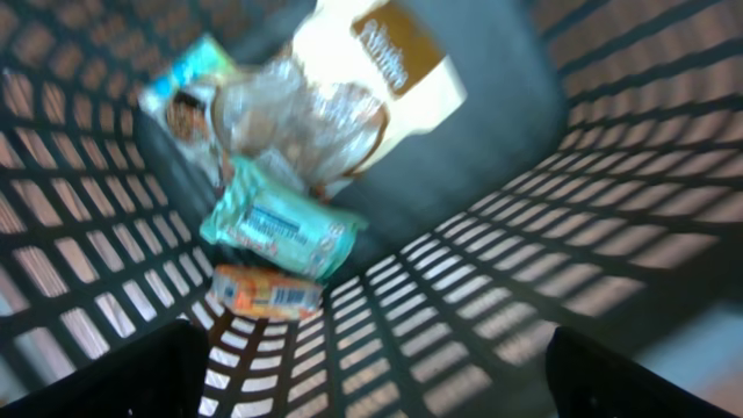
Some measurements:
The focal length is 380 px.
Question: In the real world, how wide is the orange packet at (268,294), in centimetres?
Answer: 3.9cm

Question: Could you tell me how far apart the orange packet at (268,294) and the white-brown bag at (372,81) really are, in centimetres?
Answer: 19.0cm

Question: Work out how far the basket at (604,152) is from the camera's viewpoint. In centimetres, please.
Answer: 28.7cm

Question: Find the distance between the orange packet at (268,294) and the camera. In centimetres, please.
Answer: 29.7cm

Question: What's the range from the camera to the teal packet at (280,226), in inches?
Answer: 12.1in

